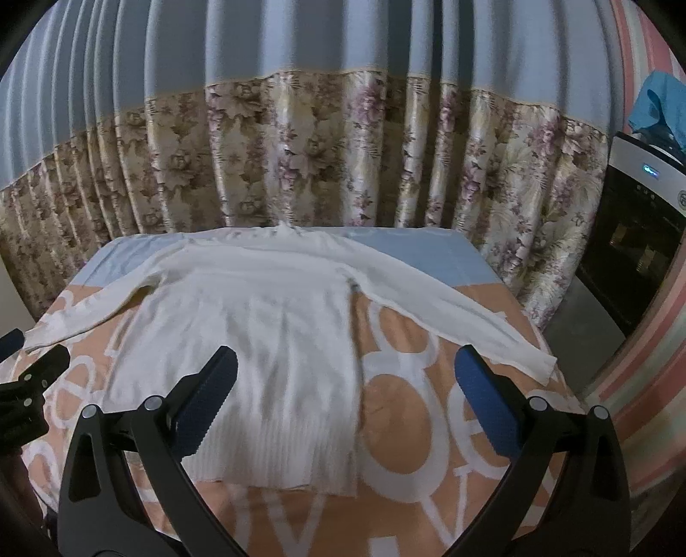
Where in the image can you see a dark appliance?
(639,240)

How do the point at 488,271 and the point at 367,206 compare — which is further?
the point at 367,206

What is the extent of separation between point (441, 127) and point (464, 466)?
754 mm

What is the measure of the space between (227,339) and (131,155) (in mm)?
818

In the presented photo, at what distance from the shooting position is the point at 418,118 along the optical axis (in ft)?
1.98

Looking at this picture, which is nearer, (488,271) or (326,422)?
(326,422)

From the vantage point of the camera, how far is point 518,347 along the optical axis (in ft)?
1.10

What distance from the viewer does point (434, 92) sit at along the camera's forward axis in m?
0.57

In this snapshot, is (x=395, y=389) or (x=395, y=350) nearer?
(x=395, y=389)

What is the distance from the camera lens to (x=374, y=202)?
0.76 metres

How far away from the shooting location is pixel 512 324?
382 mm

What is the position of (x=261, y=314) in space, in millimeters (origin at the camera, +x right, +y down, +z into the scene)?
(-126, 62, 392)

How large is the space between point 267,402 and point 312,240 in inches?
14.50

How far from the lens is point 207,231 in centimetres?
61.3

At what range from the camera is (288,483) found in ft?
0.64

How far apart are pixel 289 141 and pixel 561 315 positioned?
1.09 meters

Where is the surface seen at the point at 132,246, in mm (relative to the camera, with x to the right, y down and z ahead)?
(-578, -76, 554)

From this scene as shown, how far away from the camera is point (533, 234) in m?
0.64
